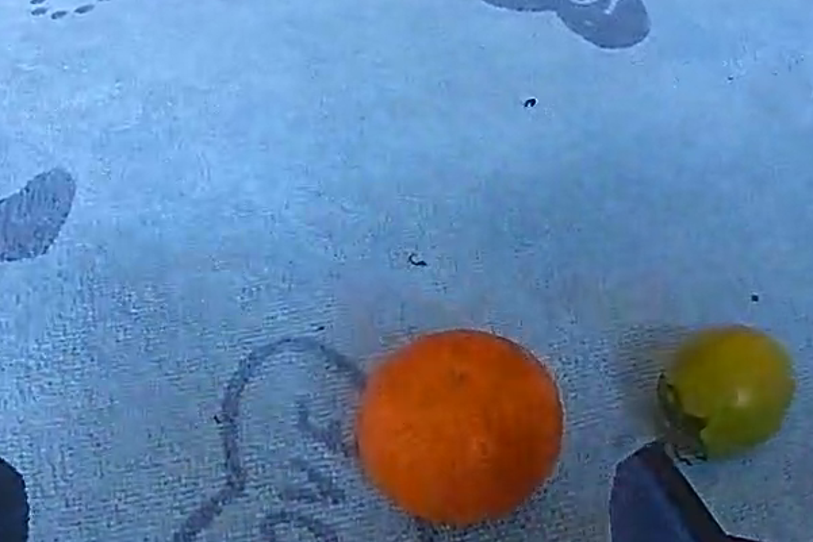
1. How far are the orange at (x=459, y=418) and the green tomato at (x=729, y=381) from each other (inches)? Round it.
2 in
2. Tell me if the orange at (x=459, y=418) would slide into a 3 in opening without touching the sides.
yes
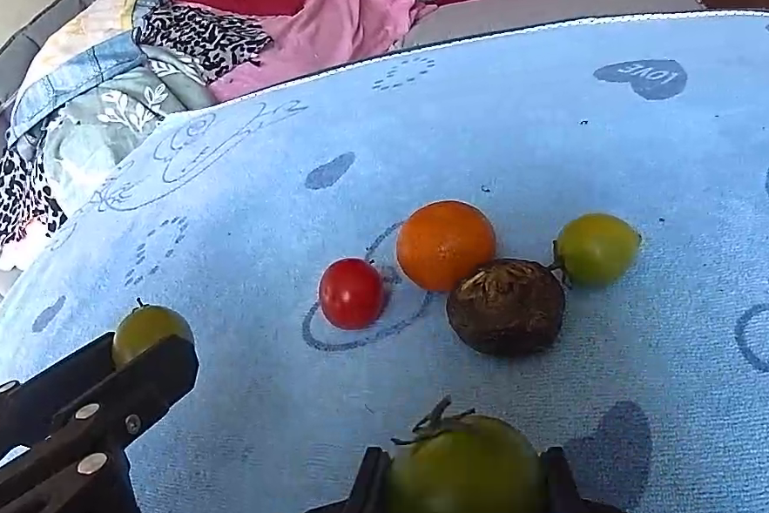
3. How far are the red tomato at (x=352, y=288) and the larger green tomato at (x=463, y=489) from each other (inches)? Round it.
5 in
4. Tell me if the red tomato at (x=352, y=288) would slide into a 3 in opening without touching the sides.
yes
